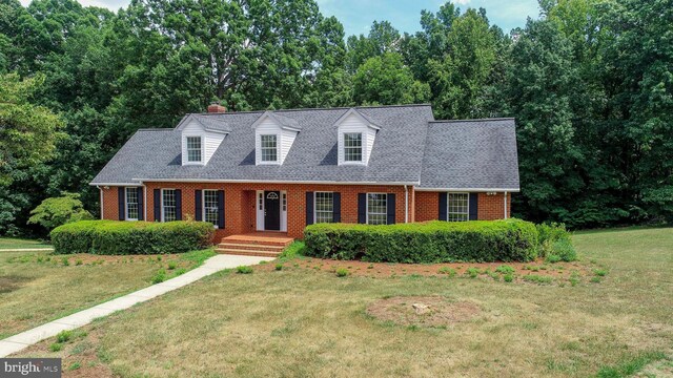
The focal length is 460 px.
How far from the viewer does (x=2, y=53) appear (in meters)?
33.8

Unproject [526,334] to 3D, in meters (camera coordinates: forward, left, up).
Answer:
(8.66, -3.60, -2.77)

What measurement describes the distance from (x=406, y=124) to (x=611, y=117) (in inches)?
665

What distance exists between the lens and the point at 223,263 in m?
16.8

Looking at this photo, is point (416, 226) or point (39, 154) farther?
point (416, 226)

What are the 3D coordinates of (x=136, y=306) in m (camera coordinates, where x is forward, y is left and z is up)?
(11.26, 4.94, -2.89)

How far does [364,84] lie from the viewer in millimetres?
35500

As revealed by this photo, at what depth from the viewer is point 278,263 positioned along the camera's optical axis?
53.0 ft

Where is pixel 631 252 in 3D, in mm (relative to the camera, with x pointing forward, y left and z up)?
(17953, -11604, -2503)

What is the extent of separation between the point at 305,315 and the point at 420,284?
4083 mm

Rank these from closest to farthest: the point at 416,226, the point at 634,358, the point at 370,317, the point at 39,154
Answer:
the point at 634,358 → the point at 370,317 → the point at 39,154 → the point at 416,226

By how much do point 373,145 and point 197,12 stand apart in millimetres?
17820

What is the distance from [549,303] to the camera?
10656 mm

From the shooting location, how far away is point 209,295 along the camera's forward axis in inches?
472

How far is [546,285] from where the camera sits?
12.6 metres

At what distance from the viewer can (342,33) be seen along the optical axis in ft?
116

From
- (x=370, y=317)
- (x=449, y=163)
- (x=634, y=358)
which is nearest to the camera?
(x=634, y=358)

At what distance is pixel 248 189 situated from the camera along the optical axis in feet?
66.9

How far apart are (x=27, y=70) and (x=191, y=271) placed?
30061mm

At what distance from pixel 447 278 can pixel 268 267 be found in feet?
19.7

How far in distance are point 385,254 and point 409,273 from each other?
191 centimetres

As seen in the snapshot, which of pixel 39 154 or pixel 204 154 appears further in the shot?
pixel 204 154

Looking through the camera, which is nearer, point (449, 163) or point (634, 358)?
point (634, 358)
